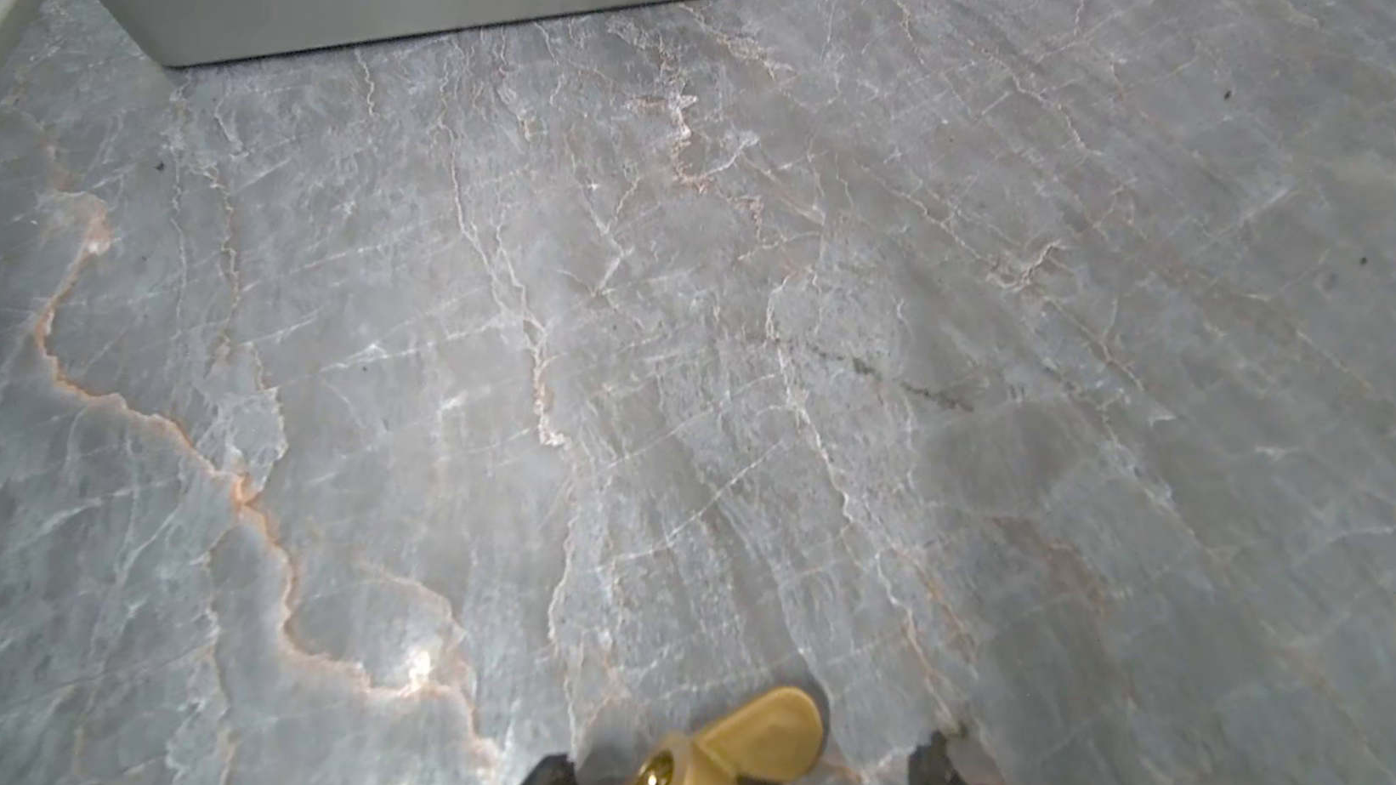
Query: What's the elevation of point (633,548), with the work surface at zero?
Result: 0.0 cm
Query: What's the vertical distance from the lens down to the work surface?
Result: 11.1 cm
